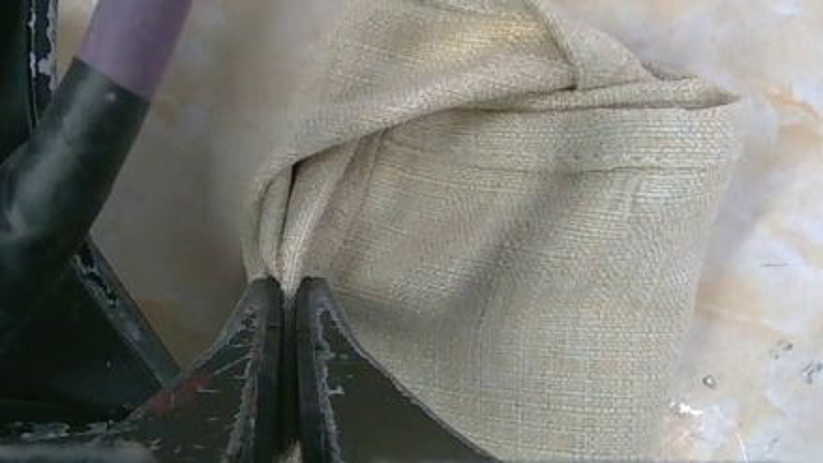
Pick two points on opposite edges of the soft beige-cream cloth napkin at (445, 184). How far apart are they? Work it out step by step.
Physical size ≈ 8.9 cm
Opposite edges: (294, 106), (689, 312)
Apparent size = √((689 − 294)² + (312 − 106)²) = 445 px
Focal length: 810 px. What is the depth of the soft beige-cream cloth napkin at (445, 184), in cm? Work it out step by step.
Depth = focal length × physical size / apparent size = 810 × 8.9 / 445 = 16.2 cm
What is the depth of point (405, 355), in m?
0.17
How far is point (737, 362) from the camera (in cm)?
16.1
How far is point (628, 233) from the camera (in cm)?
15.6
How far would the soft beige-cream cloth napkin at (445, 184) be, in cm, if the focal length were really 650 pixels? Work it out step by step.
Depth = focal length × physical size / apparent size = 650 × 8.9 / 445 = 13.0 cm
